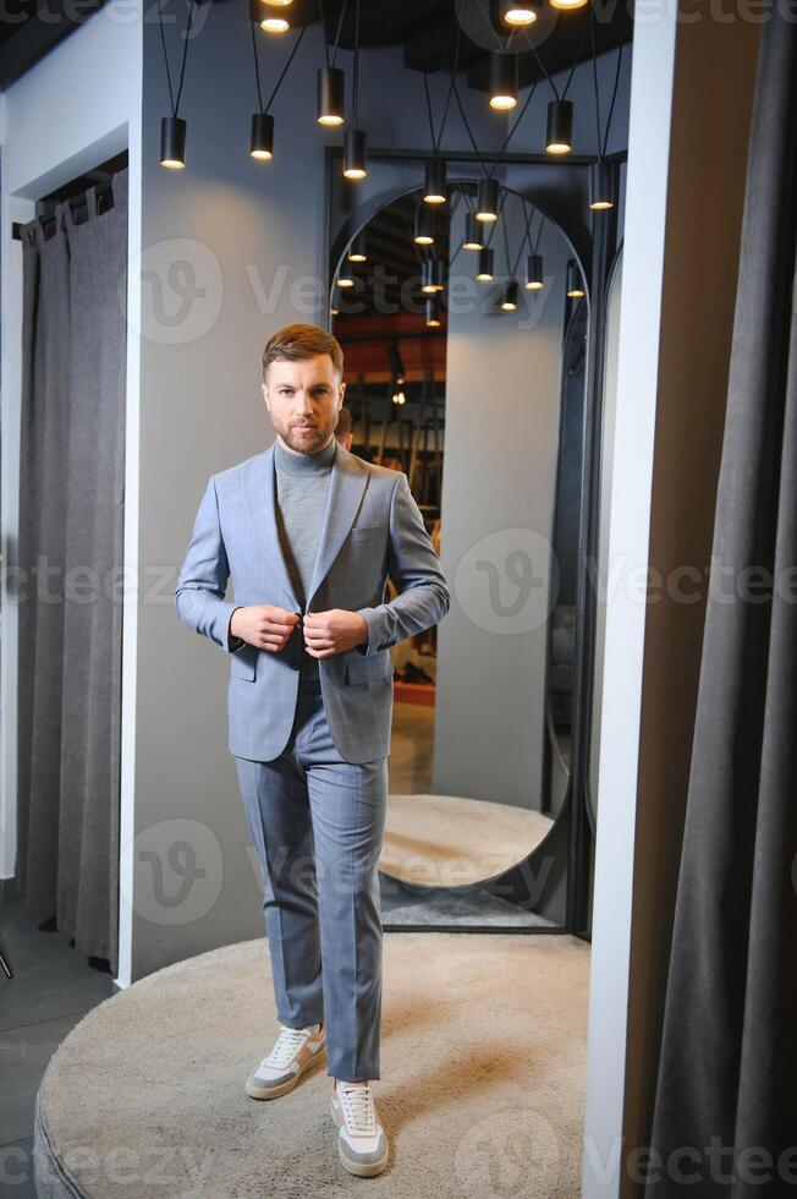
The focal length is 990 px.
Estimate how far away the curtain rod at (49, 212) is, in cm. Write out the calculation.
Edges: (12, 231), (112, 186)
Actual span ≈ 34.5 cm
Apparent span = √((112 − 12)² + (231 − 186)²) = 110 px
Distance = focal length × actual span ÷ apparent span = 990 × 34.5 ÷ 110 = 310.5 cm
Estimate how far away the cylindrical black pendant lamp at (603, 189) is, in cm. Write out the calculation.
Edges: (602, 159), (602, 212)
Actual span ≈ 15.1 cm
Apparent span = 212 − 159 = 53 px
Distance = focal length × actual span ÷ apparent span = 990 × 15.1 ÷ 53 = 282.1 cm
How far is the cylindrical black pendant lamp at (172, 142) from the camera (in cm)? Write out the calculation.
Edges: (174, 115), (171, 170)
Actual span ≈ 13.8 cm
Apparent span = √((174 − 171)² + (170 − 115)²) = 55 px
Distance = focal length × actual span ÷ apparent span = 990 × 13.8 ÷ 55 = 248.4 cm
